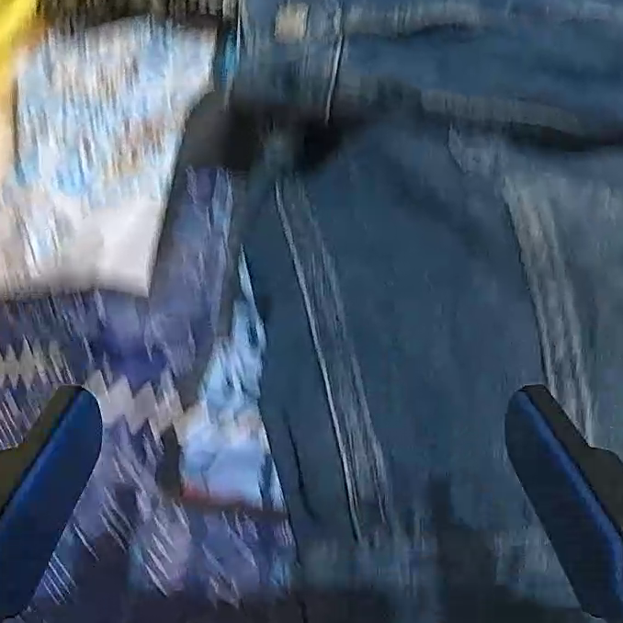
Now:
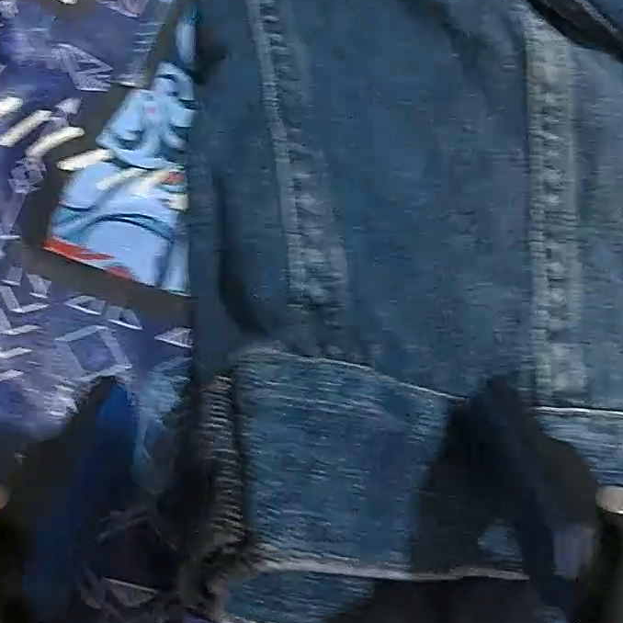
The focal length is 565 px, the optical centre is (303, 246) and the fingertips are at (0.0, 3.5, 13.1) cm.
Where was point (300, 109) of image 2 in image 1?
[337, 334]
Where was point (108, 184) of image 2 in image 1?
[213, 445]
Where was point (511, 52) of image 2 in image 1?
[501, 222]
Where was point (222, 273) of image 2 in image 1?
[302, 488]
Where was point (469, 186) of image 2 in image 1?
[488, 354]
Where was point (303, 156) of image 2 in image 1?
[344, 376]
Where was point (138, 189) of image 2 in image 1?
[235, 441]
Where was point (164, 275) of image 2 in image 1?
[267, 497]
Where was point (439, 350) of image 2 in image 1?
[474, 505]
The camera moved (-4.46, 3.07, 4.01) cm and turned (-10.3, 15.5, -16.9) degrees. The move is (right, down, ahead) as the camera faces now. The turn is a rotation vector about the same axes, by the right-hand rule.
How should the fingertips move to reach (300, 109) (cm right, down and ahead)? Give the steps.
In image 1: (337, 334)
Lens distortion: small
With the camera's turn undone = (337, 334) rotated by (10.3, -15.5, 16.9) degrees = (172, 217)
Shift in x = 172 - 300 = -128 px
Pixels from centre = 172 - 303 = -131 px
Depth = (focal length · move right - pixels from centre · move ahead) / shift = (565 · (-4.46) - (-131) · 4.01) / (-128) = (-2519.9 - (-525.31)) / (-128) = -1994.59 / (-128) = 15.6 cm
Right of the camera = (x - centre x) · depth / focal length = (300 - 303) · 15.6 / 565 = -0.1 cm
Down from the camera = (y - centre y) · depth / focal length = (109 - 246) · 15.6 / 565 = -3.8 cm
From the fingertips = (right, down, depth) - fingertips = (-0.1, -3.8, 15.6) - (0.0, 3.5, 13.1) = (-0.1, -7.3, 2.5) cm
If I closed now, would that point be between the fingertips? no
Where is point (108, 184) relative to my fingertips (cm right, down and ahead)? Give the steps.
In image 1: (213, 445)
Lens distortion: too large to triangulate
Depth by eye ≈ 14.5 cm
Right of the camera ≈ -5.2 cm
Down from the camera ≈ -1.7 cm
From the fingertips = (right, down, depth) - fingertips = (-5.2, -1.7, 14.5) - (0.0, 3.5, 13.1) = (-5.2, -5.2, 1.4) cm
If I closed now, would that point be between the fingertips? no
